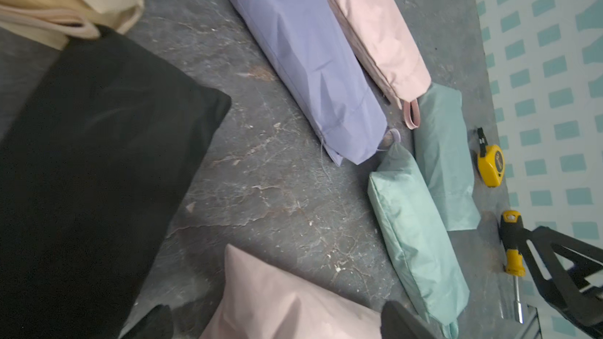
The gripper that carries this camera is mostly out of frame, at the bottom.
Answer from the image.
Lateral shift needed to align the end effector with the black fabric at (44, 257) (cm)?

8.1 left

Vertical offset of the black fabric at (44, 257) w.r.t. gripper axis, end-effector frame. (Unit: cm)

2.7 up

